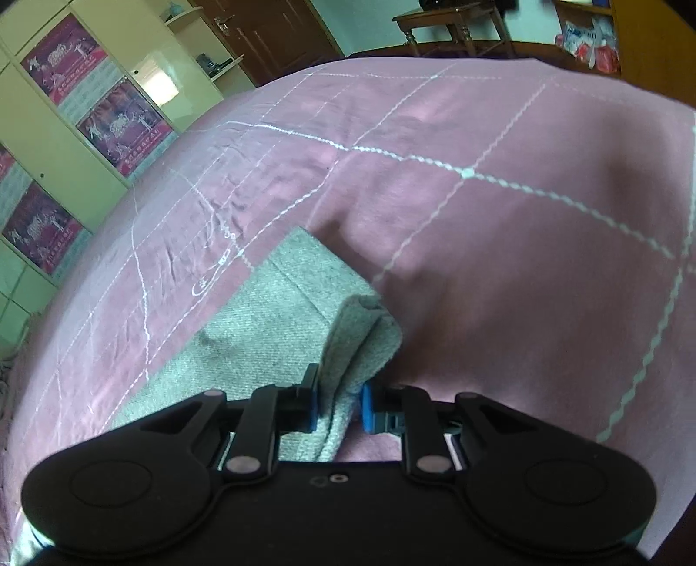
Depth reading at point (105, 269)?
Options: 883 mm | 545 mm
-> 545 mm
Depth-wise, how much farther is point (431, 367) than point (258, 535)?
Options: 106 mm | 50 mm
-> 106 mm
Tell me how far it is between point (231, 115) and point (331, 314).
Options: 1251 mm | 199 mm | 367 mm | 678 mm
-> 678 mm
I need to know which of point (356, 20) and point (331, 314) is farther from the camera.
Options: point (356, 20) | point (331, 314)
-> point (356, 20)
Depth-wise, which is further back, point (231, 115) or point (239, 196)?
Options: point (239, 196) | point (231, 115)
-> point (231, 115)
